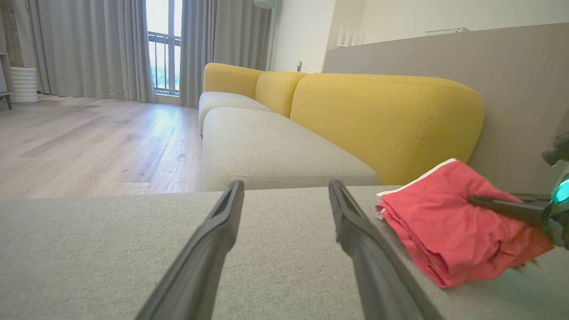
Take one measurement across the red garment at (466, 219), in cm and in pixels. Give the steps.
Physical size ≈ 14.9 cm
Endpoints: (413, 260), (503, 192)
Size in the image = sqrt((503 - 413)^2 + (260 - 192)^2) = 113 px
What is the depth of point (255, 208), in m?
0.346
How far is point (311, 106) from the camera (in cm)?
135.1
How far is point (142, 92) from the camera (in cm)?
302.3
